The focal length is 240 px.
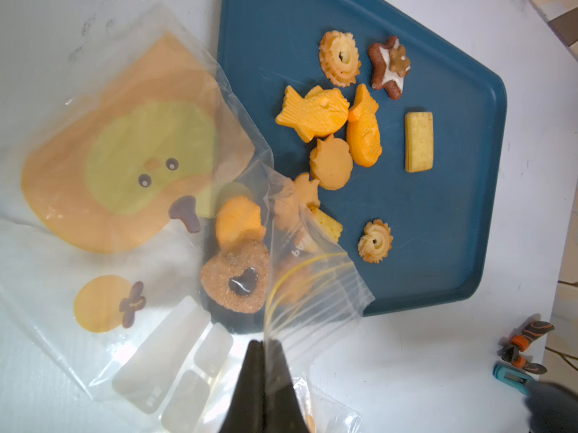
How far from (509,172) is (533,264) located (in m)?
0.190

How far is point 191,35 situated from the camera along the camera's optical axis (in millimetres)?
152

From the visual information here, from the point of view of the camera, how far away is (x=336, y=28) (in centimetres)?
20.6

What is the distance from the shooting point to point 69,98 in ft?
0.405

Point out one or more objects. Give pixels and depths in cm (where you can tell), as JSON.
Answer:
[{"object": "star", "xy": [388, 67], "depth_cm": 22.4}, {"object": "cookies", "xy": [313, 116], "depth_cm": 18.5}, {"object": "clear bag", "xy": [99, 168]}, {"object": "tray", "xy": [444, 244], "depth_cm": 31.7}]

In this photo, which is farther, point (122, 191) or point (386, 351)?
point (386, 351)

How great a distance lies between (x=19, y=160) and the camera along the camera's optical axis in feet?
0.375

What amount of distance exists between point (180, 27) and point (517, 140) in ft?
1.558

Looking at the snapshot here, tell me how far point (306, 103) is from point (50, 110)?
158mm

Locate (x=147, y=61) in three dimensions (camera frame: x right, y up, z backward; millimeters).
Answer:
(-87, 88, -139)

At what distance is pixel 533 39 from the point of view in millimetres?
390

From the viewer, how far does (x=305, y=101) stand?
7.20 inches

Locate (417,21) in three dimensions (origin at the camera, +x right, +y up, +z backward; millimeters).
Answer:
(129, 187, -260)

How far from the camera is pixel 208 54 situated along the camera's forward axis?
0.158 m

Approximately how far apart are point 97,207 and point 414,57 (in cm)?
30.4

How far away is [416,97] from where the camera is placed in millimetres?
264

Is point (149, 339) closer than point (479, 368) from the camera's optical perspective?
Yes

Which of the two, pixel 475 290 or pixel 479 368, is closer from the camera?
pixel 475 290
